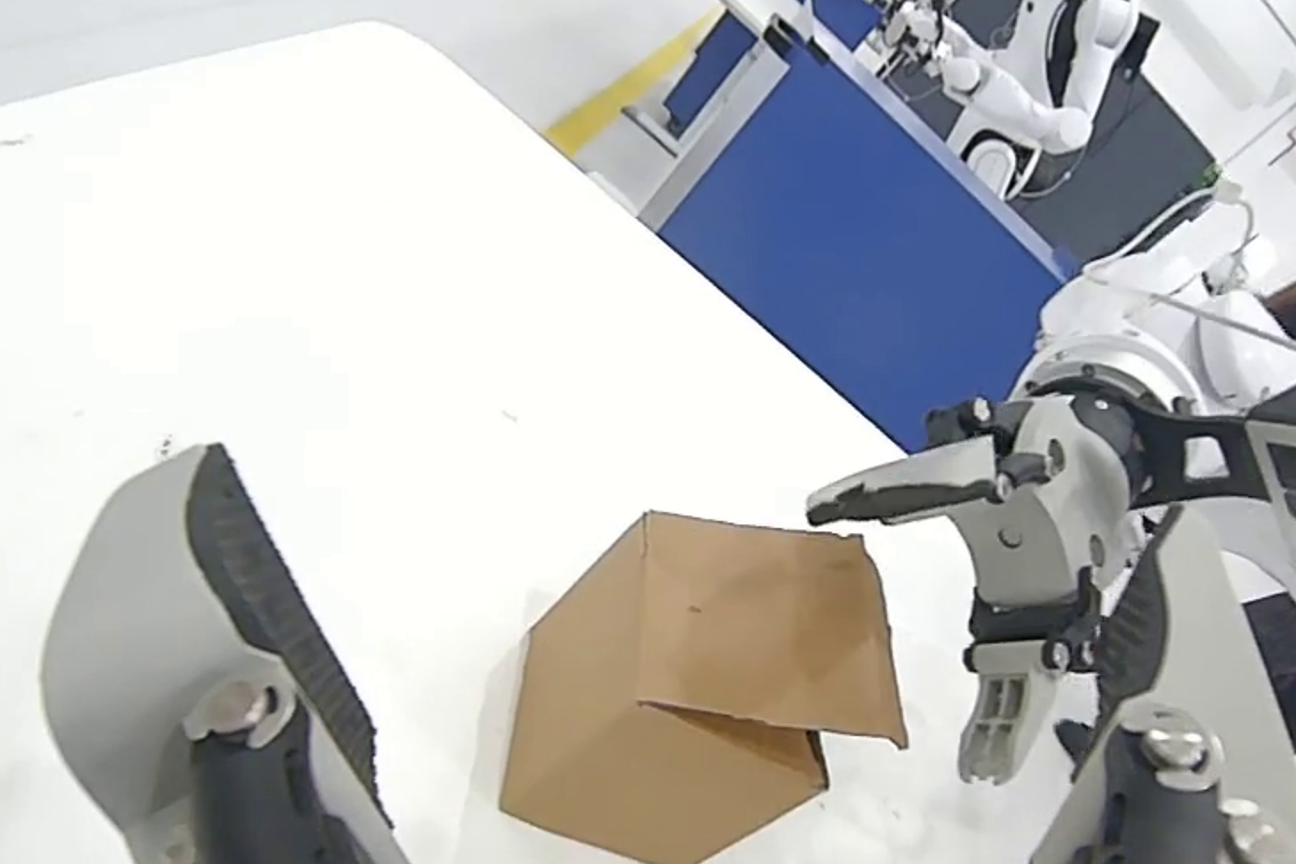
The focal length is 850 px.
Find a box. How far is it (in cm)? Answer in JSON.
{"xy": [687, 676], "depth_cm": 25.9}
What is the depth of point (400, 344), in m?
0.399
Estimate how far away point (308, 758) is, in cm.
7.5
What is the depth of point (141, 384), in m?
0.295
